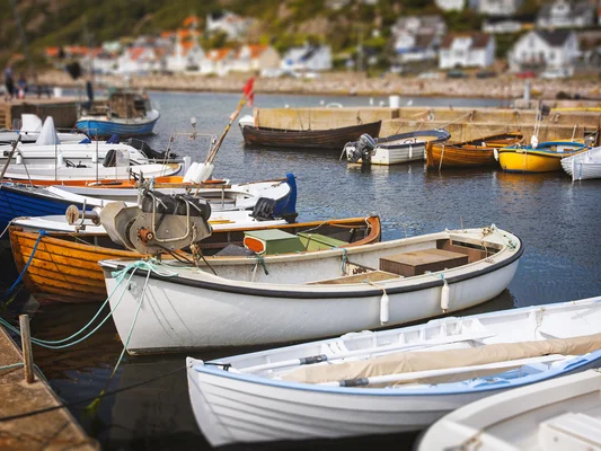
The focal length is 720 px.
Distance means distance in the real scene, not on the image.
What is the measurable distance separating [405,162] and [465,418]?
2438cm

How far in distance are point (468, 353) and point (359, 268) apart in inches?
141

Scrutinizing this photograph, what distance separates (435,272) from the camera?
10.7m

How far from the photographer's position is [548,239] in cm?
1645

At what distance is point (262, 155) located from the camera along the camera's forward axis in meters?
32.8

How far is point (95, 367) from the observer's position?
9556mm

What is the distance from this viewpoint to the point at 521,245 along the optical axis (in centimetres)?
1208

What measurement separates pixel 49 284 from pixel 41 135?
10.8 m

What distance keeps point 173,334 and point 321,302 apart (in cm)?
198

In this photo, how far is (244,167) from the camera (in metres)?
28.7

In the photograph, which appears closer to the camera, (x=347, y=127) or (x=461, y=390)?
(x=461, y=390)

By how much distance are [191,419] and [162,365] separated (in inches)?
59.9

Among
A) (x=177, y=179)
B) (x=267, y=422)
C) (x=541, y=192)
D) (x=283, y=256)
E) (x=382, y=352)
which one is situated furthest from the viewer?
(x=541, y=192)

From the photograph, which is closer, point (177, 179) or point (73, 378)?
point (73, 378)

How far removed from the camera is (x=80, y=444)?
6.48 metres

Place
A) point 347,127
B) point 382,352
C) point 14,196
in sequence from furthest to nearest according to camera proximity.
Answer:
point 347,127 → point 14,196 → point 382,352

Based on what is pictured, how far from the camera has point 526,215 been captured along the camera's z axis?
19243 millimetres

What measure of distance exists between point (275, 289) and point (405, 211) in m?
11.4

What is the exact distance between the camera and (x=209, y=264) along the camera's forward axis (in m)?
10.1

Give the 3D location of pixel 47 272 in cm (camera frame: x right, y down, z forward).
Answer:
(-389, 72, 1119)

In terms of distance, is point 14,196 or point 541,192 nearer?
point 14,196

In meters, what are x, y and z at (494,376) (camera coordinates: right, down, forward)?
(2.13, 1.65, 7.90)

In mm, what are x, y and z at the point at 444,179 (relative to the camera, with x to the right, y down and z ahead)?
(5176, -1638, 25847)
